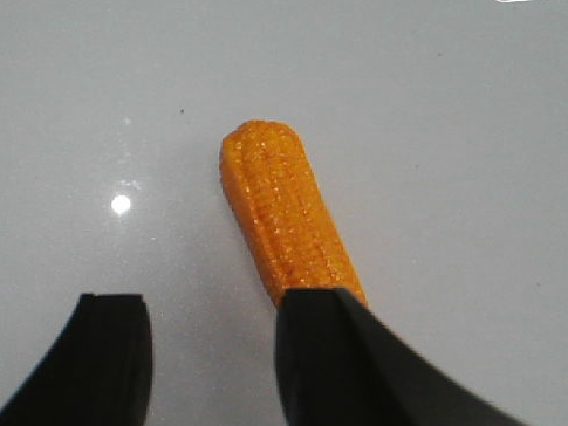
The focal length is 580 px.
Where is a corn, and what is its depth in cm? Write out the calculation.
Pixel: (272, 193)
Edges: (246, 238), (325, 205)
Size in pixels = sqrt((325 - 246)^2 + (238 - 205)^2) = 86 px
Real size ≈ 4.2 cm
Depth = focal length * real size / size in pixels = 580 * 4.2 / 86 = 28.3 cm
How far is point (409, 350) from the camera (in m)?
0.090
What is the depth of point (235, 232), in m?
0.316
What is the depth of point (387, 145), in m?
0.332
